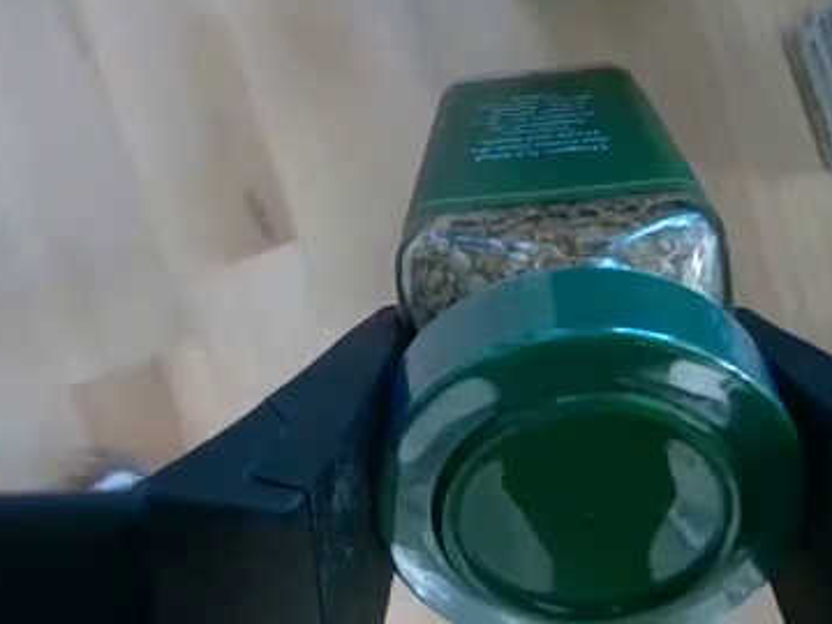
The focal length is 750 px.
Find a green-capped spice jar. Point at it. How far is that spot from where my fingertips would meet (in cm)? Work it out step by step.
Where the fingertips would meet: pixel (569, 337), depth ≈ 10.9 cm
Green-capped spice jar: pixel (592, 488), depth ≈ 7.1 cm
Forward = object depth - fingertip depth = 7.1 - 10.9 = -3.8 cm
Right of the fingertips ≈ -0.1 cm
Down from the fingertips ≈ 0.8 cm
Distance = sqrt(forward^2 + right^2 + down^2) = sqrt((-3.8)^2 + (-0.1)^2 + 0.8^2) = 3.9 cm
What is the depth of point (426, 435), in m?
0.070
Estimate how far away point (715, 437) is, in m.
0.069
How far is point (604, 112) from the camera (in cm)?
12.2
